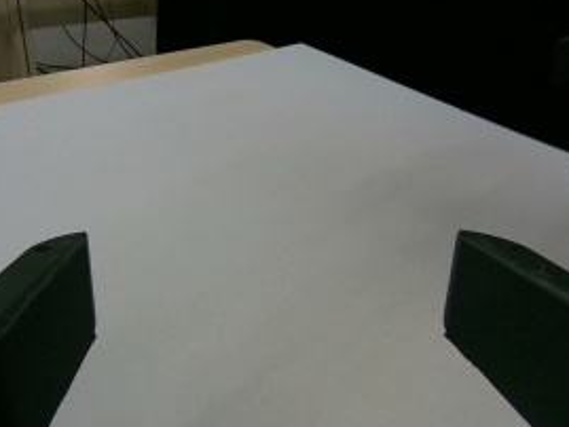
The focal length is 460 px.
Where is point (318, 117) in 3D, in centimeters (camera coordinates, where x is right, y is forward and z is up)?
(3.4, 49.8, 10.2)

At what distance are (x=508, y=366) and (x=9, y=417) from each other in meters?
0.081

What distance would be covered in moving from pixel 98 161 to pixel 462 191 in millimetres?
312

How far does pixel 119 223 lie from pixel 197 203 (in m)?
0.060

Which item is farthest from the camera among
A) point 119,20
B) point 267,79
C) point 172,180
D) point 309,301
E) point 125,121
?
point 119,20

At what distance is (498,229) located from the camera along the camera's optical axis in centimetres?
38.0

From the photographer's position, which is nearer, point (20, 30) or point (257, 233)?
point (257, 233)

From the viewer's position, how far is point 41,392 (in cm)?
6.7

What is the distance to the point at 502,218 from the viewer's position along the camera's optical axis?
395mm

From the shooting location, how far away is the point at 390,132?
500mm

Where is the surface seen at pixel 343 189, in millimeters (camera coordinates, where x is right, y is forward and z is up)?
(48, 389, 20)

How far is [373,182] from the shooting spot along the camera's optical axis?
0.406 m

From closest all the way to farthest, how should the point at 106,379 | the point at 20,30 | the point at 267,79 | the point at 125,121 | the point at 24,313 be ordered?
the point at 24,313 → the point at 106,379 → the point at 125,121 → the point at 267,79 → the point at 20,30

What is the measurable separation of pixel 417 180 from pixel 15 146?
34.3cm

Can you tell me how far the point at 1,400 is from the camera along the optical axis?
57 millimetres

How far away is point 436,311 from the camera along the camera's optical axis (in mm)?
292

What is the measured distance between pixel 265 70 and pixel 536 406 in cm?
55.5

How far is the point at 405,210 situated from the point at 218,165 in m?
0.155

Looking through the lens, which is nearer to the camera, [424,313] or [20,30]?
[424,313]

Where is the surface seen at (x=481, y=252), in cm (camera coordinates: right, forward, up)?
(3.6, 8.9, -0.7)

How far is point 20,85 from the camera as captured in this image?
484mm

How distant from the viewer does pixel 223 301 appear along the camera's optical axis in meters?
0.265

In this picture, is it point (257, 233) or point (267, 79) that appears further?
point (267, 79)
